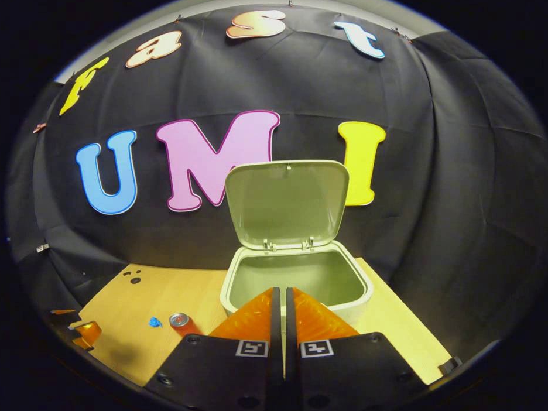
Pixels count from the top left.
Input: How far away does the open bin at (298, 282) sit from the point where this was shot? Report lengths in cm. Format: JSON
Output: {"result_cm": 37}
Input: Could you check if the surface at (407, 144) is closer to the camera than 19 centimeters? Format: JSON
Output: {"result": false}
Input: Answer this for the image: the surface at (361, 288) closer to the camera than the surface at (218, 151)? Format: JSON
Output: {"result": true}
